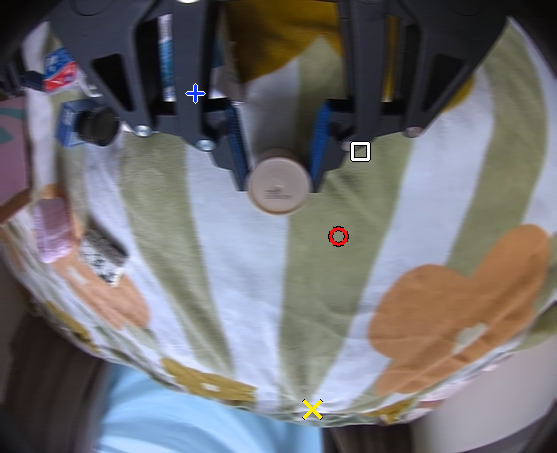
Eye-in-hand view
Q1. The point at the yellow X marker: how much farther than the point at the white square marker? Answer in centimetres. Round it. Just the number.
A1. 29

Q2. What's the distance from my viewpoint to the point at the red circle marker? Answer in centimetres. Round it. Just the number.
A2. 15

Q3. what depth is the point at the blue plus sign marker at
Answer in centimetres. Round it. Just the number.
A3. 5

